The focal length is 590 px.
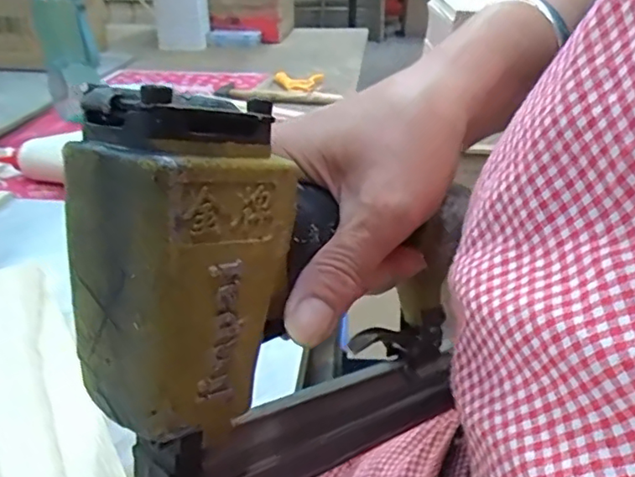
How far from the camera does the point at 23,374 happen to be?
1.034ft

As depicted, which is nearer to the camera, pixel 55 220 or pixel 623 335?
pixel 623 335

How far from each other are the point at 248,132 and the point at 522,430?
0.112 m

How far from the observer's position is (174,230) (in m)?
0.160

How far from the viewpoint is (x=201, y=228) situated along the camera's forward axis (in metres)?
0.167

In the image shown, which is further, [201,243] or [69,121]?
[69,121]

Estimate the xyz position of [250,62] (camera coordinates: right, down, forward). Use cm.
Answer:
(-17.4, -45.7, 153.6)

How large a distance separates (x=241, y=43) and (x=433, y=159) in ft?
4.798

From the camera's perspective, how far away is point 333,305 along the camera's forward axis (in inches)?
8.40

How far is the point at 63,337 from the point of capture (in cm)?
34.7

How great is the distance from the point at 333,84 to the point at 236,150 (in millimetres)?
1057

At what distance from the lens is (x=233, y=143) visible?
0.571 ft

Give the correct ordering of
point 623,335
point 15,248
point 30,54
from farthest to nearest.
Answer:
point 30,54
point 15,248
point 623,335

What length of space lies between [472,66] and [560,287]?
12.9 centimetres

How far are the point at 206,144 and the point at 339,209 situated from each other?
7.2 centimetres

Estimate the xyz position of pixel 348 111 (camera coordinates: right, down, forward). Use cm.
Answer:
(1.2, -4.9, 22.7)

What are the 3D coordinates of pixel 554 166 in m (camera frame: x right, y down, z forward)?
(0.063, -0.019, 0.157)

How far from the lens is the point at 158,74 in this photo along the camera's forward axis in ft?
4.219

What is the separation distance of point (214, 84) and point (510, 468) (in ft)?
3.896

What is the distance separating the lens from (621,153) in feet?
0.451

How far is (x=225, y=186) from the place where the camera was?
0.169 m

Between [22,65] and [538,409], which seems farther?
[22,65]

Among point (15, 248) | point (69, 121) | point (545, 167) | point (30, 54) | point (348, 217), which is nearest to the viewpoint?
point (545, 167)
